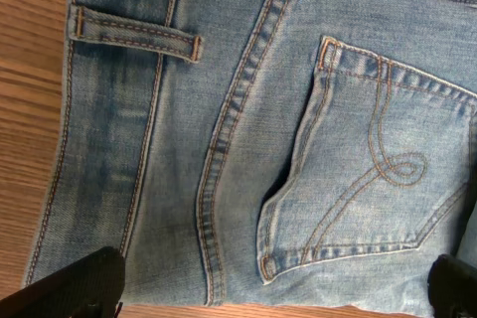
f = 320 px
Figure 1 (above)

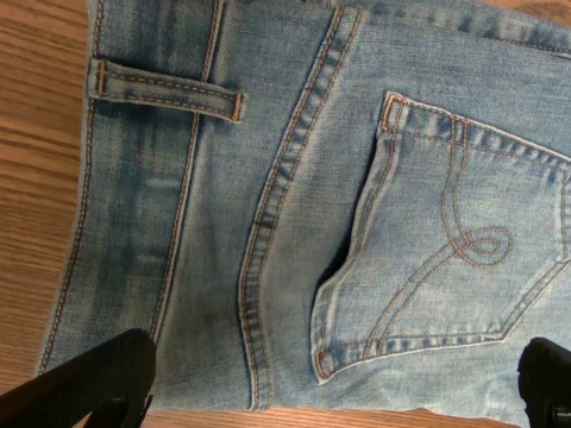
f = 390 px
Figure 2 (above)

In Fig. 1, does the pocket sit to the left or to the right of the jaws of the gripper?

right

